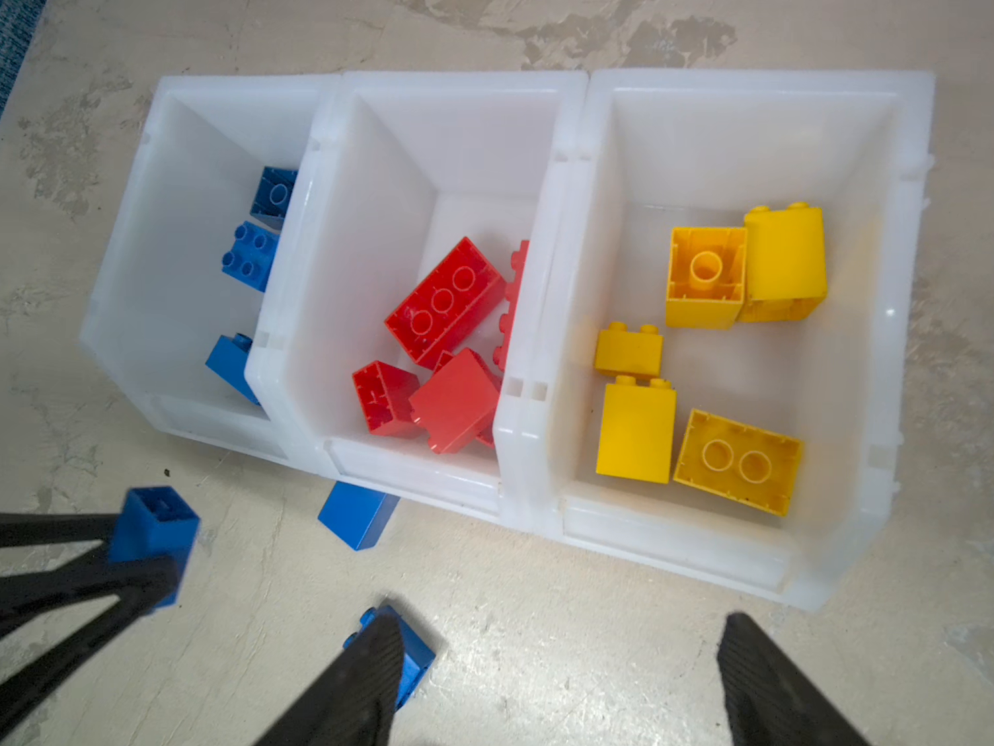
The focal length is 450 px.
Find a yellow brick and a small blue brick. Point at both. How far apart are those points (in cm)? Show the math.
Yellow brick: pixel (636, 434), depth ≈ 19.8 cm
Small blue brick: pixel (156, 527), depth ≈ 18.9 cm
Difference in the image plane ≈ 20.8 cm
Depth difference = 19.8 - 18.9 = 0.9 cm
Total distance = sqrt(difference in the image plane^2 + depth difference^2) = sqrt(20.8^2 + 0.9^2) = 20.8 cm
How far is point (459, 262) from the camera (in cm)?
24.8
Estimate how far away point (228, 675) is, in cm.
26.8
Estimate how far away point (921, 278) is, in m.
0.213
